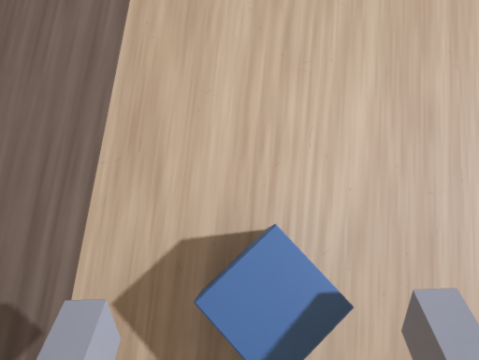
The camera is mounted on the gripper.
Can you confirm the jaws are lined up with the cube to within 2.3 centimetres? yes
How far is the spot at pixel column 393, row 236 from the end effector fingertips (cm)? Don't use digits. nine centimetres
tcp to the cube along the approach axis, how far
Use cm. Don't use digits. one centimetre
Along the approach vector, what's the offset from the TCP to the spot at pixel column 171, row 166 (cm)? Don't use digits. eight centimetres
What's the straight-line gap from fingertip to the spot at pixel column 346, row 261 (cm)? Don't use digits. seven centimetres
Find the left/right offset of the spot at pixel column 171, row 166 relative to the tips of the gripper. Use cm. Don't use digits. left by four centimetres
